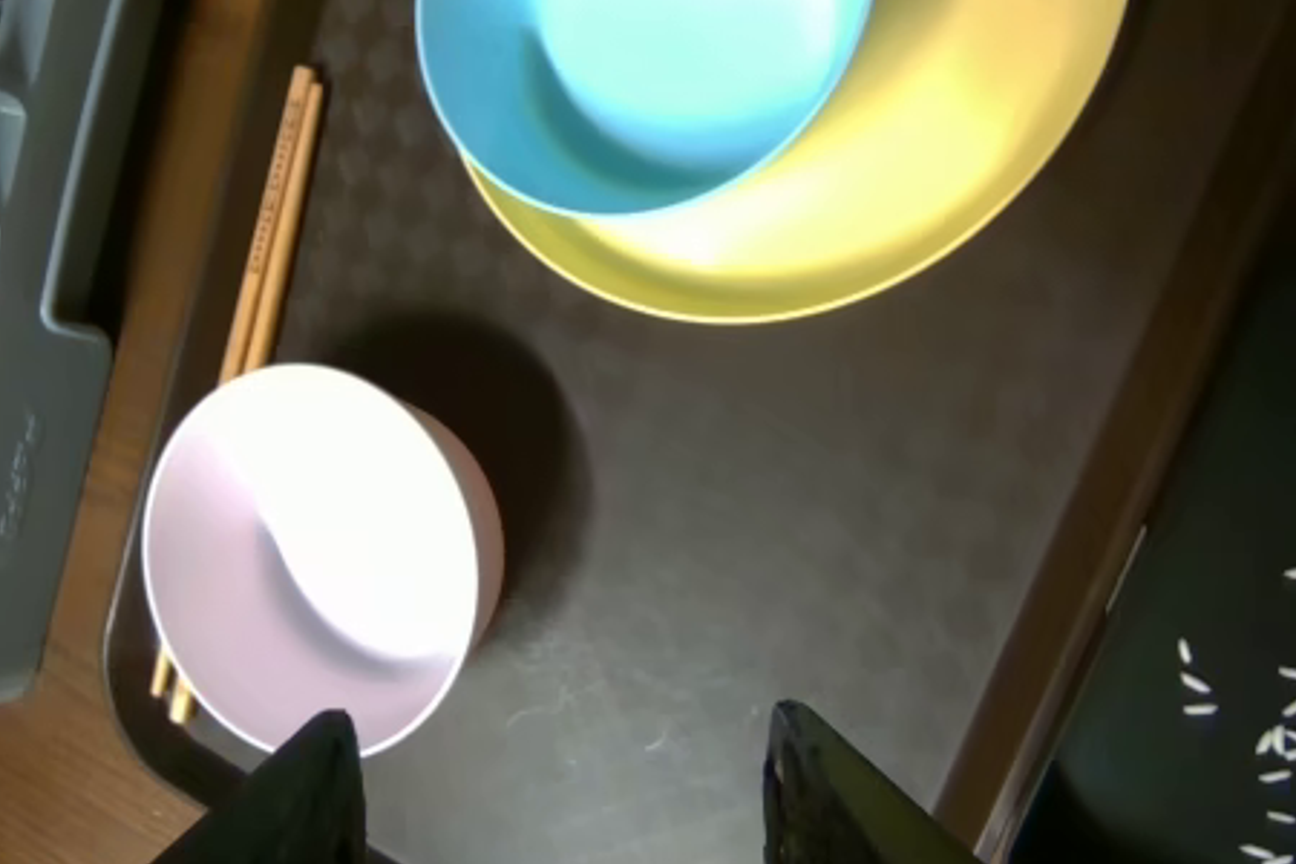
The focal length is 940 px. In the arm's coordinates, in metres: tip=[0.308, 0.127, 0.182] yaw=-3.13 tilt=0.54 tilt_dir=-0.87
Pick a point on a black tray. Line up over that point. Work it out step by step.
Black tray: at (787, 488)
Going straight down, the gripper lands at: (782, 554)
Gap right in the image ≈ 0.002 m
Gap up in the image ≈ 0.020 m
Image right, in the arm's axes = (cos(yaw), sin(yaw)) = (cos(-3.13), sin(-3.13)) = (-1.000, -0.012)
Image up, in the arm's axes = (-sin(yaw), cos(yaw)) = (0.012, -1.000)
Move = gap right × image right + gap up × image up = 0.002 × (-1.000, -0.012) + 0.020 × (0.012, -1.000) = (-0.002, -0.020) m
New position = tip + move = (0.308, 0.127) + (-0.002, -0.020) = (0.306, 0.107) m
Length of the move = √((-0.002)² + (-0.020)²) = 0.02010 m
Lined up before moving (within 0.02 m)? 0.02010 ≥ 0.02, so no
